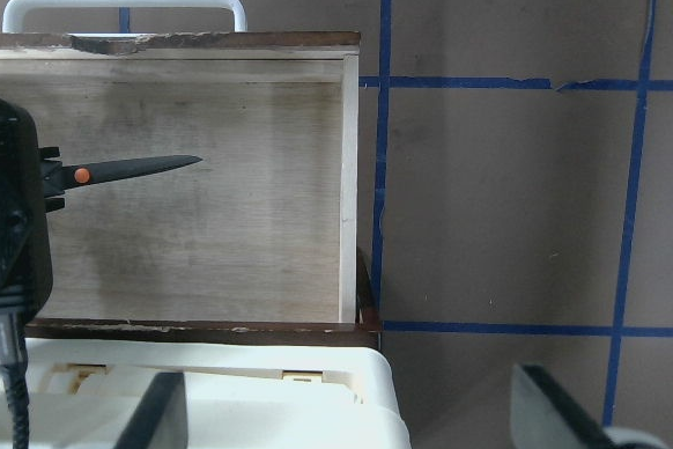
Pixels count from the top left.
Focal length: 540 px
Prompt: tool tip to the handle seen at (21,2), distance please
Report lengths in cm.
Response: 33.3 cm

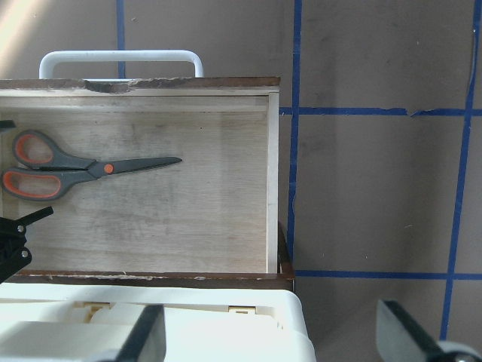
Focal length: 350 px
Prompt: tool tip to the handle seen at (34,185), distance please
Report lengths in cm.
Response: 33.4 cm

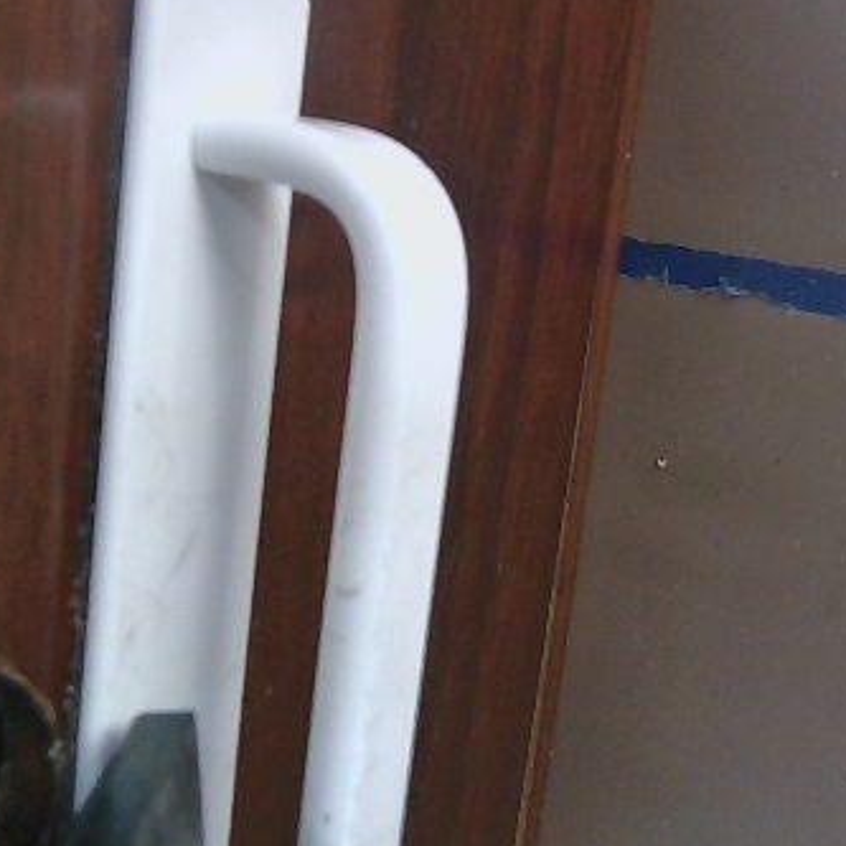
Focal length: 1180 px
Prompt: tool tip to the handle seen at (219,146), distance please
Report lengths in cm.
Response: 9.0 cm

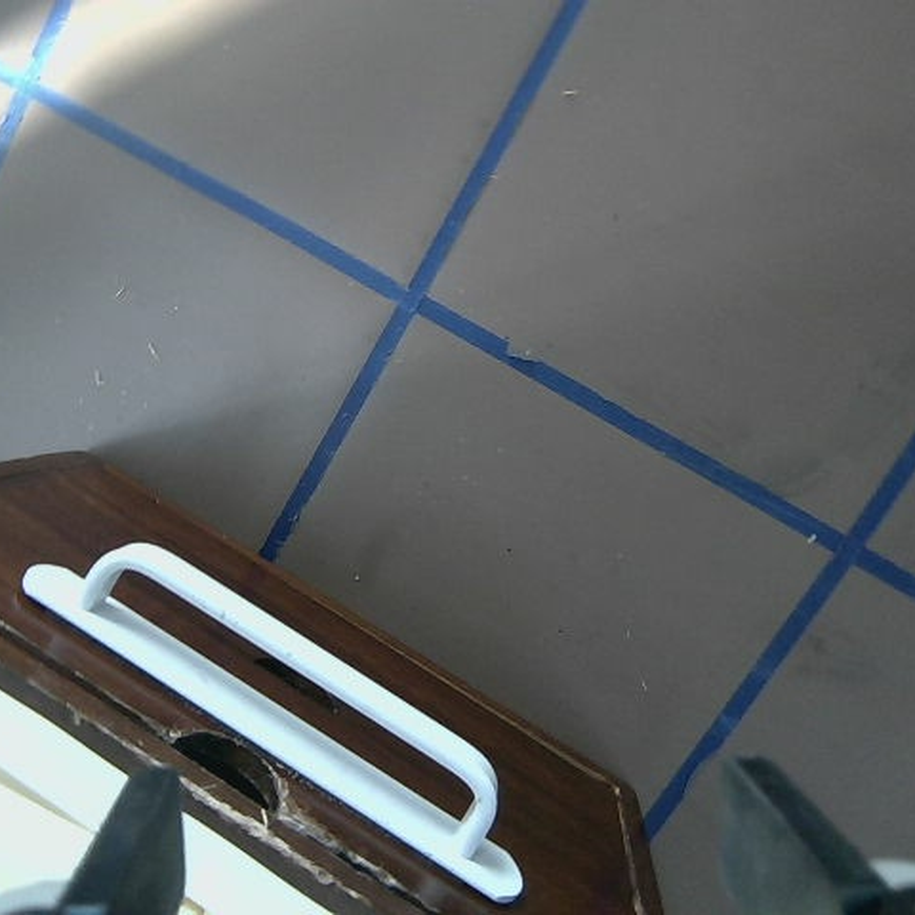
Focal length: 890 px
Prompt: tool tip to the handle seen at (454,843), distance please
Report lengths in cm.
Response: 15.8 cm

